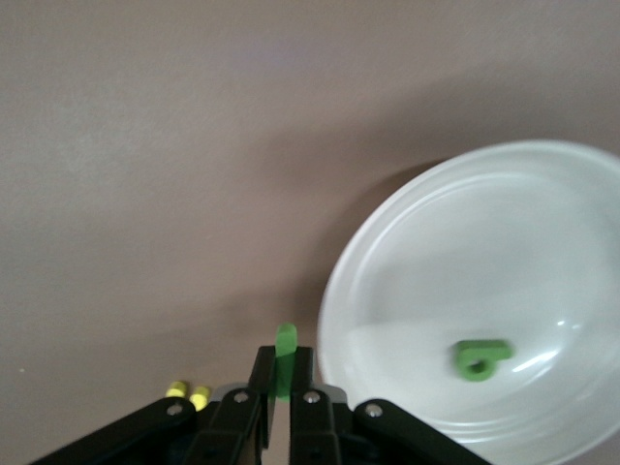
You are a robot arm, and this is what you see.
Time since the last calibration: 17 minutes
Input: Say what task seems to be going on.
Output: Putting small green pieces on a plate
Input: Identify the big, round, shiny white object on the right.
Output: It is a white plate or shallow bowl.
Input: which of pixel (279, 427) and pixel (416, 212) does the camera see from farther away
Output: pixel (279, 427)
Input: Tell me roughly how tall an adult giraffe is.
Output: An adult giraffe is roughly 5 metres tall.
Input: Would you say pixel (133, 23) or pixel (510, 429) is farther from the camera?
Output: pixel (510, 429)
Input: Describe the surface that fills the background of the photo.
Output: It is a plain, smooth, beige-brown surface with soft shadows on it.
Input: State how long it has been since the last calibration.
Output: 17 minutes
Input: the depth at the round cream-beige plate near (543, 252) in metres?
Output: 0.210
